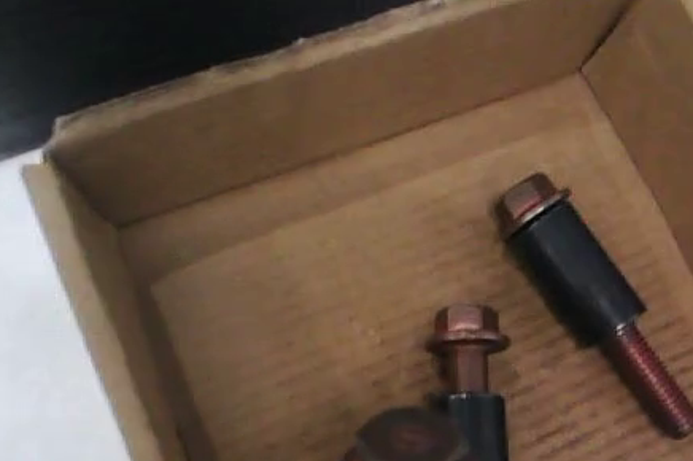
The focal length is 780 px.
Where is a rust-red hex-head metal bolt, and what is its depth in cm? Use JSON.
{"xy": [561, 256], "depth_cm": 19.3}
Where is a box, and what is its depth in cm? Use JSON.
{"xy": [264, 224], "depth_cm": 19.8}
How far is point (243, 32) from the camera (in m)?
0.212
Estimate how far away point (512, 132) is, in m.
0.217
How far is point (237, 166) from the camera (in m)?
0.189
